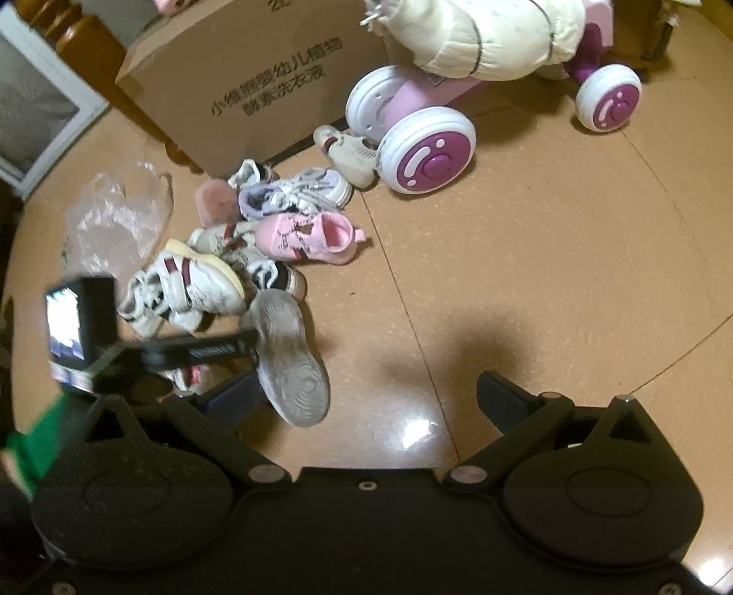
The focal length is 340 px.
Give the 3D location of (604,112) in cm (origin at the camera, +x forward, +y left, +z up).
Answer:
(37.1, -35.9, 27.9)

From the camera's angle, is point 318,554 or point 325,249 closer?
point 318,554

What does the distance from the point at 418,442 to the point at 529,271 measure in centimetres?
25.7

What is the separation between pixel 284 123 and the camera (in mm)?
488

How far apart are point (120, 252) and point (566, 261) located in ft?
2.499

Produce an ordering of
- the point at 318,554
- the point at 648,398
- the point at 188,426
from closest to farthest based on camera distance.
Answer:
the point at 318,554 → the point at 188,426 → the point at 648,398

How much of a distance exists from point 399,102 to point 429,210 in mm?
157

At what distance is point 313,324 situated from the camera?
45.6 centimetres

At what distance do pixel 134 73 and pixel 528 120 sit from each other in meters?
0.600

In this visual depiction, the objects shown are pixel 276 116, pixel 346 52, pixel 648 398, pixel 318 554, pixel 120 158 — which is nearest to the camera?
pixel 318 554

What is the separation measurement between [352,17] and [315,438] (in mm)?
571

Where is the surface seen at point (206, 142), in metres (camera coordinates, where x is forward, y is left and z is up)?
(0.455, 0.253, 0.241)

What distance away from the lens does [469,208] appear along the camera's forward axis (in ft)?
1.485

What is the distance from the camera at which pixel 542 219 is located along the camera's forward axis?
423mm

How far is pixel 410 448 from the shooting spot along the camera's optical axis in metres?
0.380

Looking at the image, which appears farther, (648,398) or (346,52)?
(346,52)

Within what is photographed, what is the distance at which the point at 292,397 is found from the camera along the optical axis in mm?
376

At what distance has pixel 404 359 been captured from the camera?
415 millimetres

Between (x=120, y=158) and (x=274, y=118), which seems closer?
(x=274, y=118)

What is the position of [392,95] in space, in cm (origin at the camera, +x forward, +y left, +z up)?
(41.1, -3.3, 27.5)

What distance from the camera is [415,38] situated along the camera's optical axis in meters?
0.249

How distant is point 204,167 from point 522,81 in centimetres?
59.5

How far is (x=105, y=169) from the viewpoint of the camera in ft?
2.562
